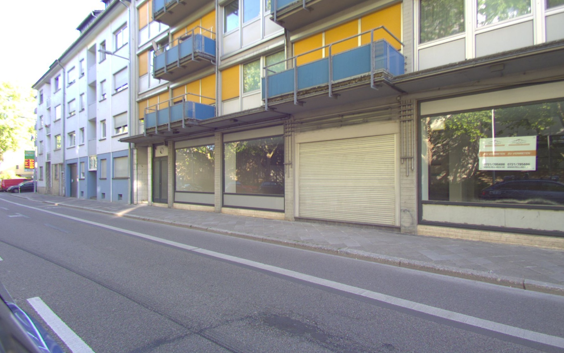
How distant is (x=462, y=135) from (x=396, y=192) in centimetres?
550

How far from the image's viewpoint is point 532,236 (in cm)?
635

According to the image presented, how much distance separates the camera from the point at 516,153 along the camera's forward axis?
21.7ft

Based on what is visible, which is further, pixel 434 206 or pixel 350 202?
pixel 350 202

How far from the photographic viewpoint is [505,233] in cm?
667

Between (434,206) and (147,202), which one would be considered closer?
(434,206)

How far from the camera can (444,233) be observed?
746 centimetres

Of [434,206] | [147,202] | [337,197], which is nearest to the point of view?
[434,206]

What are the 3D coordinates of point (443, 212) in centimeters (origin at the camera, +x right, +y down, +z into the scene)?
(392, 85, 751)

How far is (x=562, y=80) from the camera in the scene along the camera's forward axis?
612 centimetres

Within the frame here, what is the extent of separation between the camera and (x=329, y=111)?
9.47 meters

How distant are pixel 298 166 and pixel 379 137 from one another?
9.62ft

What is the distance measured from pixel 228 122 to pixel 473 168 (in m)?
10.8

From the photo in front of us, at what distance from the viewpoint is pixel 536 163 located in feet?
21.0

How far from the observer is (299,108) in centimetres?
950

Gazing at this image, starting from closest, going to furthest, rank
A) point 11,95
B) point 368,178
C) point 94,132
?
1. point 368,178
2. point 94,132
3. point 11,95

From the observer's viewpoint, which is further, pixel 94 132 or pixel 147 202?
pixel 94 132

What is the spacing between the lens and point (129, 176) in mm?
18398

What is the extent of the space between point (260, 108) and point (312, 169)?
2.59 meters

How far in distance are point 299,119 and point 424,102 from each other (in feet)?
13.0

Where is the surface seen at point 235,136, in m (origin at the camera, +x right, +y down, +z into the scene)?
(-1.92, -1.59, 12.57)

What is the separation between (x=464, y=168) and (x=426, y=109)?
5.59 metres

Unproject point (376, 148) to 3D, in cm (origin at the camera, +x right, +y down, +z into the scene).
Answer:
(263, -75, 863)
